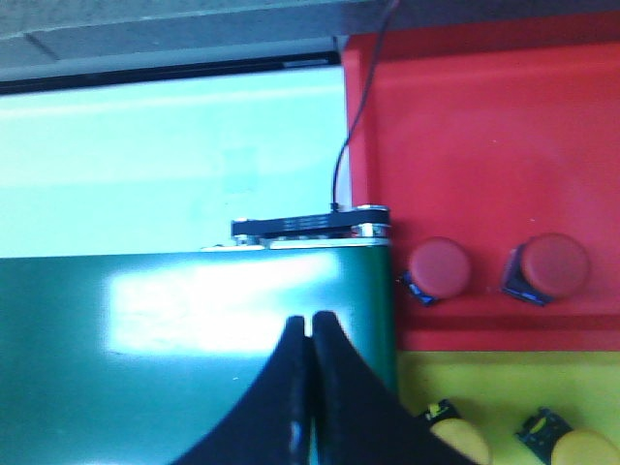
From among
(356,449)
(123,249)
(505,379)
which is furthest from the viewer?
(123,249)

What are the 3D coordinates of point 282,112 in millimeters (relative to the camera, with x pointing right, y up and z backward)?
(-21, 94, -413)

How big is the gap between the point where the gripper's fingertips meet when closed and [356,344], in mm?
189

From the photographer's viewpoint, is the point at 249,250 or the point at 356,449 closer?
the point at 356,449

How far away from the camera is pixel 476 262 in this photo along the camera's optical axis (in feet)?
1.189

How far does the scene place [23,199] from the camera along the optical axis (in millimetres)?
430

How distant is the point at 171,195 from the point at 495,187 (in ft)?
0.871

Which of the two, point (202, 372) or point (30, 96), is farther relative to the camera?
point (30, 96)

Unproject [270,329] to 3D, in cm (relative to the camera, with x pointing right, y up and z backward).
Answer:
(-2.3, -7.0, -30.7)

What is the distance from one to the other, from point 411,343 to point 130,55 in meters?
0.325

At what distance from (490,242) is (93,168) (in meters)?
0.341

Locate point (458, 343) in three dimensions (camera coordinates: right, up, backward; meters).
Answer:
(0.103, -0.083, -0.325)

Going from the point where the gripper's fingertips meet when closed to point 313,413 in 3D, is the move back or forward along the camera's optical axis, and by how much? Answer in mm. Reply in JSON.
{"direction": "back", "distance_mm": 23}

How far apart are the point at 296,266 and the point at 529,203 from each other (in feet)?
0.619

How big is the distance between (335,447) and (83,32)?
371 mm

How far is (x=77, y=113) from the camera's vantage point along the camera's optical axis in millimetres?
441

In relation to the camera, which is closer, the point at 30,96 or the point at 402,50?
the point at 402,50

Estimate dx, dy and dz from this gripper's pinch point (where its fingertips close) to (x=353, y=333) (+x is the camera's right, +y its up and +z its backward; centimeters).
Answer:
(2.6, -3.9, -18.3)

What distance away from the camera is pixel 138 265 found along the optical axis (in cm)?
32.7

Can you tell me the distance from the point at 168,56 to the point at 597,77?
35.1 centimetres

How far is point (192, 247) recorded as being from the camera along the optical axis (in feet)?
1.313

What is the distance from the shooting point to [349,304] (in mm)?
303

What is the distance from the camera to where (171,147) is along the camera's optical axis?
1.381ft

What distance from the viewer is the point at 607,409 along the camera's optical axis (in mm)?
331

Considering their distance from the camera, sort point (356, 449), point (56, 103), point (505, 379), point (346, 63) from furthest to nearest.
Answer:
point (56, 103), point (346, 63), point (505, 379), point (356, 449)

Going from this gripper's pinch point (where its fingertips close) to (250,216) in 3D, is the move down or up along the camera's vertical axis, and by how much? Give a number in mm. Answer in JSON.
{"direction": "up", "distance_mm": 36}

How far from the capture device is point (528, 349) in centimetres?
31.9
